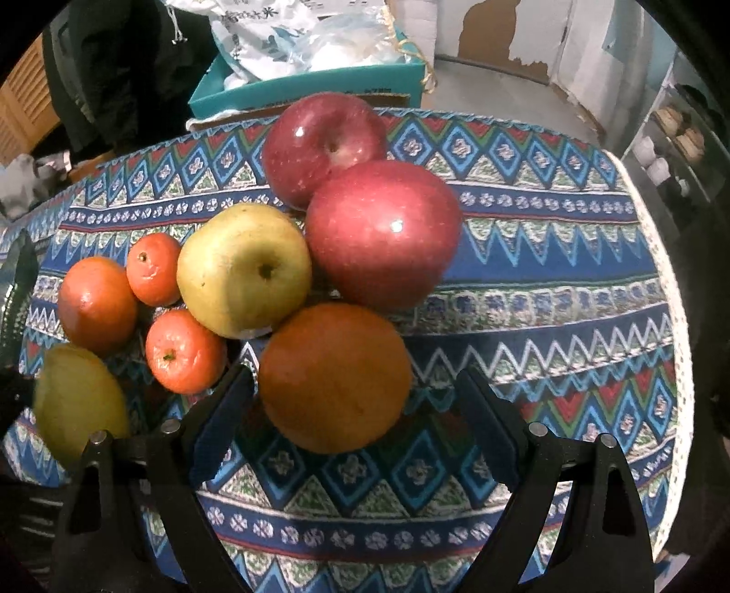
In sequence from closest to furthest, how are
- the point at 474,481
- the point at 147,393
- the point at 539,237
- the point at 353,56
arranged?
the point at 474,481
the point at 147,393
the point at 539,237
the point at 353,56

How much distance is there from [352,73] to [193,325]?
1.191 ft

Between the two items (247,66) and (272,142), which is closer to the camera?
(272,142)

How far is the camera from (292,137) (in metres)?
0.125

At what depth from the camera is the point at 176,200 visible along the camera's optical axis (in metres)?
0.191

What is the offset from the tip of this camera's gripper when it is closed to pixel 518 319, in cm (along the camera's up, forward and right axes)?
(2.2, 1.5, 9.6)

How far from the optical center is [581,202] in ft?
0.521

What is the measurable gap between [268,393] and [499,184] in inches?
7.68

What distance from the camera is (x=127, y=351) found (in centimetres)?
15.0

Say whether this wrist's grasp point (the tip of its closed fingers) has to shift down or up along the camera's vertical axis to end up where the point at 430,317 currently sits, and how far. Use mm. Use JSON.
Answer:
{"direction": "up", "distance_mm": 24}

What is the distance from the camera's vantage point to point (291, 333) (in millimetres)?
100

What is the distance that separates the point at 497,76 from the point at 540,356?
5.050ft

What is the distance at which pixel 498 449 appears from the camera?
6.9 centimetres

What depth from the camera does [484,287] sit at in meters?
0.154

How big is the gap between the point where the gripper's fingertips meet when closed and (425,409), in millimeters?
43

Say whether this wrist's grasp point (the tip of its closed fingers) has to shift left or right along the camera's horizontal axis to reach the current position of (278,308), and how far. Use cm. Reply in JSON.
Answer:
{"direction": "left", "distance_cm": 2.9}

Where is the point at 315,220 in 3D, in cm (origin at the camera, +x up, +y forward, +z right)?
(3.0, 10.8, -1.5)

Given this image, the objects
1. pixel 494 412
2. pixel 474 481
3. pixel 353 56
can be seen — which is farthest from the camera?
pixel 353 56

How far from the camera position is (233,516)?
108 millimetres

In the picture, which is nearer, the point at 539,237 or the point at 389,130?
the point at 539,237

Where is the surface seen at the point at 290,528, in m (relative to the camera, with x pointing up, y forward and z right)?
(-0.121, 0.106, -0.032)

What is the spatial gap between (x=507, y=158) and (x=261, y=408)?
0.237 metres

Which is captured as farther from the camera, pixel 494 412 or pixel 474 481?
pixel 474 481

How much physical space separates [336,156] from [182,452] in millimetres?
141

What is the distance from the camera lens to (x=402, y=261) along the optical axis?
0.098 meters

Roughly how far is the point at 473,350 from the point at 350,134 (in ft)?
0.433

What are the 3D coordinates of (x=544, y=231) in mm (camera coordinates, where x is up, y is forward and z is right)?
(45, 161, 135)
